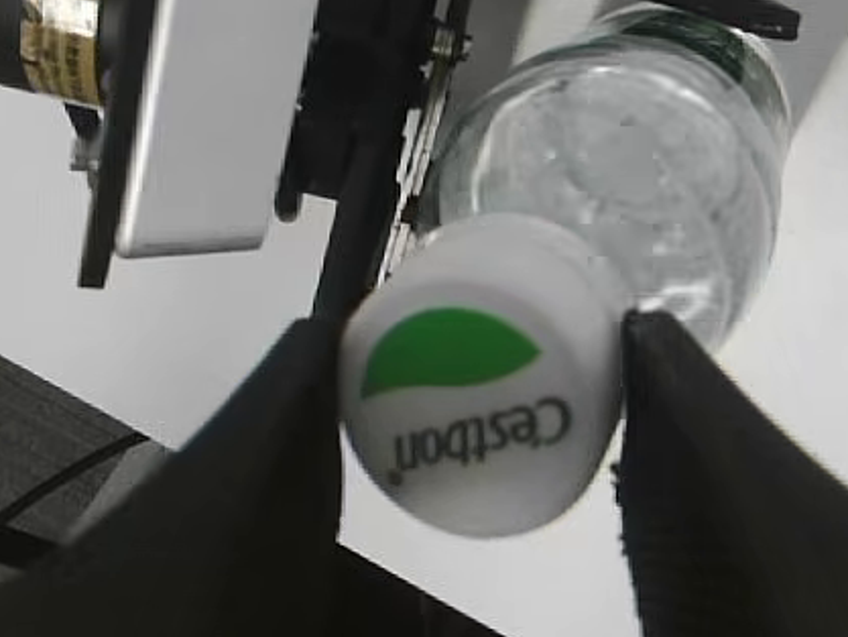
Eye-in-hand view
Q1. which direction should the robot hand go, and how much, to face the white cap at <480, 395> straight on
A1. 0.001 m left, 0.009 m up.

